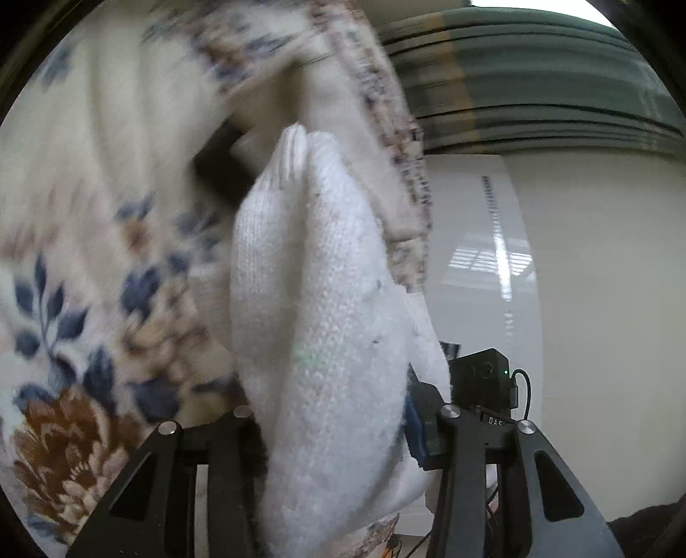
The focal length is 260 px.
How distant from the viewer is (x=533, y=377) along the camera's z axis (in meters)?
0.777

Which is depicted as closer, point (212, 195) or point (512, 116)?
point (212, 195)

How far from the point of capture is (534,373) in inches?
30.71

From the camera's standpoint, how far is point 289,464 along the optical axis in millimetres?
62

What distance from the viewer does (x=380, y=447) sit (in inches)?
2.90

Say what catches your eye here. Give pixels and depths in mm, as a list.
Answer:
- white knitted sock [317, 326]: 71 mm

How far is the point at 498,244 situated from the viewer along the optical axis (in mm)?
1060

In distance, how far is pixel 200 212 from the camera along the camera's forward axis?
0.178 m

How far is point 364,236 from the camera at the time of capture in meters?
0.079

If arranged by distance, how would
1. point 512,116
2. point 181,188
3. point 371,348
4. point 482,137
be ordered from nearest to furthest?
point 371,348
point 181,188
point 512,116
point 482,137

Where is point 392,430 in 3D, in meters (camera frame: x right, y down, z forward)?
(0.015, 0.046, 0.077)

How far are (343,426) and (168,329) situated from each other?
150 millimetres

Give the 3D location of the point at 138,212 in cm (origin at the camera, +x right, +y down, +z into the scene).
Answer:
(-14.0, -5.3, 12.9)

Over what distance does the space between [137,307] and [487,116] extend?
5.297 ft

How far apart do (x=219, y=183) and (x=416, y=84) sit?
4.389ft

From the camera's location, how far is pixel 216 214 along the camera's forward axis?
19.2 centimetres

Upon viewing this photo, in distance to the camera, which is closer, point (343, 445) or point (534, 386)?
point (343, 445)

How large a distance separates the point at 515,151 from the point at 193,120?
5.552ft
